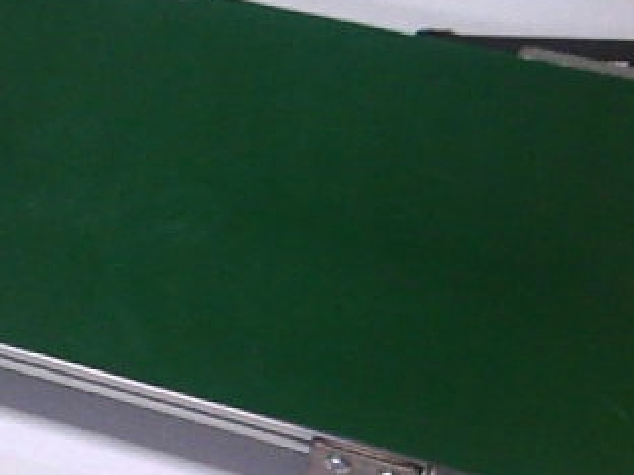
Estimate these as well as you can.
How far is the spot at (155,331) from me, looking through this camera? Approx. 31 centimeters
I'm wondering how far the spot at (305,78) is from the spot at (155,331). Approx. 11 centimeters
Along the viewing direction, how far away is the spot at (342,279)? Approx. 32 centimeters
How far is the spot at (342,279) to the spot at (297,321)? Approx. 2 centimeters
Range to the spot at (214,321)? Approx. 31 centimeters
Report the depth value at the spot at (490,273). Approx. 32 centimeters
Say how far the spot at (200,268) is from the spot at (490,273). Approx. 9 centimeters
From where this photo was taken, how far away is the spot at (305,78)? Approx. 35 centimeters
